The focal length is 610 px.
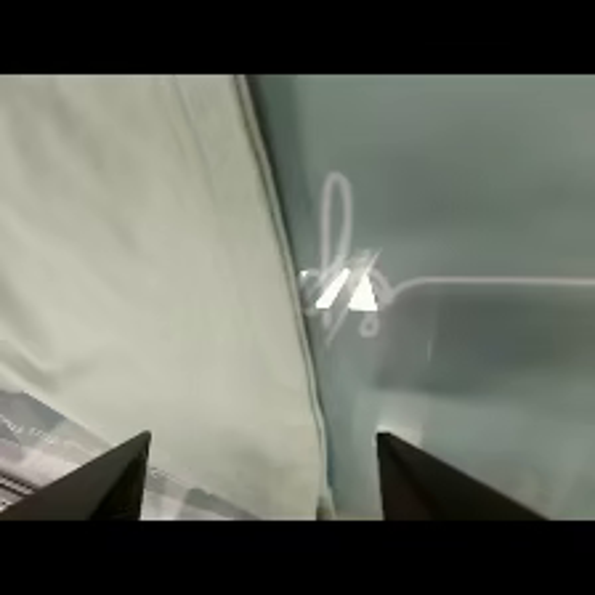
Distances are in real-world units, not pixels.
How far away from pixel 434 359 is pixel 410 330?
1.1 cm

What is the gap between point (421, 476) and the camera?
0.16 metres

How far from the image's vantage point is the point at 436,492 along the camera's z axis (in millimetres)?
148

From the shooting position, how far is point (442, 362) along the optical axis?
0.17 meters

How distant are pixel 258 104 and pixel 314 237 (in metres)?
0.04

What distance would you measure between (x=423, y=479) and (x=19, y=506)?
9.8cm

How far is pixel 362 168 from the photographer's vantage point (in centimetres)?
14.4

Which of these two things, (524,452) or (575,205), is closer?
(575,205)

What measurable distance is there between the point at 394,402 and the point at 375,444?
0.03m

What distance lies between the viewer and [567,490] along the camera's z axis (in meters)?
0.18

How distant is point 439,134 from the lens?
129mm

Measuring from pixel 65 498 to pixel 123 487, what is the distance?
25 millimetres

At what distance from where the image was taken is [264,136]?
0.15 metres

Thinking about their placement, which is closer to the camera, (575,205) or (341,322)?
(575,205)

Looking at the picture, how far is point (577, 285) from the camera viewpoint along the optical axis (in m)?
0.13

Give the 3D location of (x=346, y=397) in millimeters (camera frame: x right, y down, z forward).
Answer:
(30, 22, 204)

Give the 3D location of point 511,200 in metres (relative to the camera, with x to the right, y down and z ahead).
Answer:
(0.054, -0.028, 0.130)

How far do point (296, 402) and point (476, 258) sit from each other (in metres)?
0.10

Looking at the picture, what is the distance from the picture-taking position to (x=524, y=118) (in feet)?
0.39

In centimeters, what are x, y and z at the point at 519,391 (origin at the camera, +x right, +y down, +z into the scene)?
(7.0, 1.6, 16.3)
